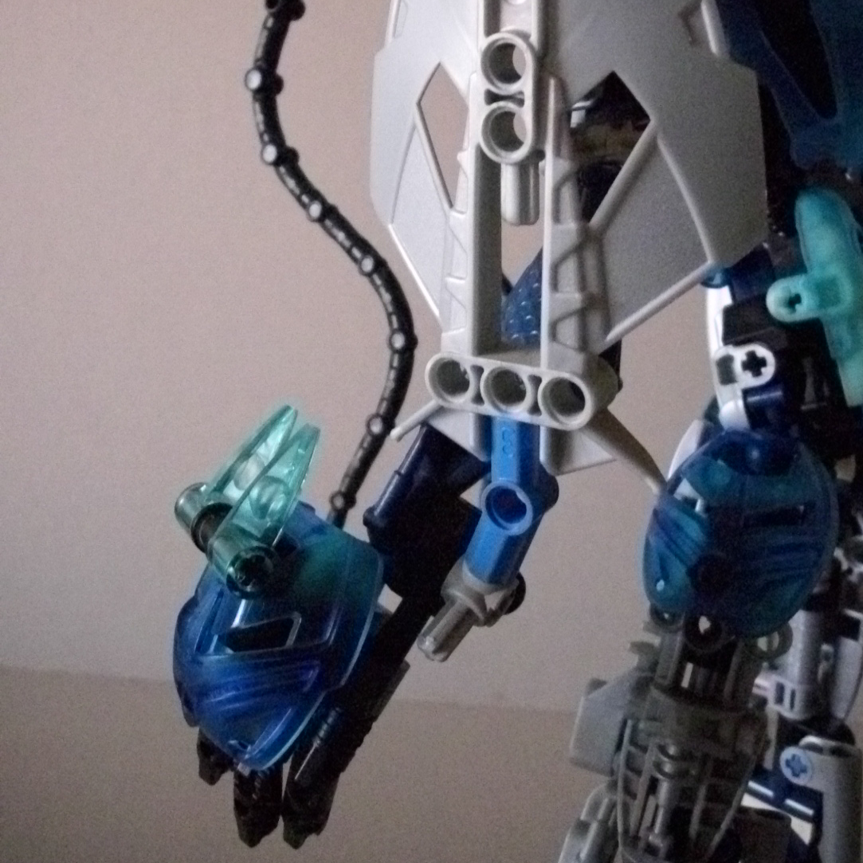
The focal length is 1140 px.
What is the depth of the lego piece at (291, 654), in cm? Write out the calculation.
Edges: (346, 532), (211, 745)
Physical size ~ 3.6 cm
Size in the image = sqrt((346 - 211)**2 + (745 - 532)**2) = 252 px
Depth = focal length * physical size / size in the image = 1140 * 3.6 / 252 = 16.3 cm
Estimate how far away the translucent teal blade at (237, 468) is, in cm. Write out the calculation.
Edges: (286, 404), (185, 531)
Physical size ~ 2.4 cm
Size in the image = sqrt((286 - 185)**2 + (531 - 404)**2) = 162 px
Depth = focal length * physical size / size in the image = 1140 * 2.4 / 162 = 16.9 cm
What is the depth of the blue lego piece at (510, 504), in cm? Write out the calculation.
Edges: (530, 425), (496, 591)
Physical size ~ 2.1 cm
Size in the image = sqrt((530 - 496)**2 + (591 - 425)**2) = 169 px
Depth = focal length * physical size / size in the image = 1140 * 2.1 / 169 = 14.2 cm
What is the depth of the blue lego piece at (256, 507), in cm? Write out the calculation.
Edges: (318, 431), (224, 579)
Physical size ~ 2.4 cm
Size in the image = sqrt((318 - 224)**2 + (579 - 431)**2) = 175 px
Depth = focal length * physical size / size in the image = 1140 * 2.4 / 175 = 15.6 cm
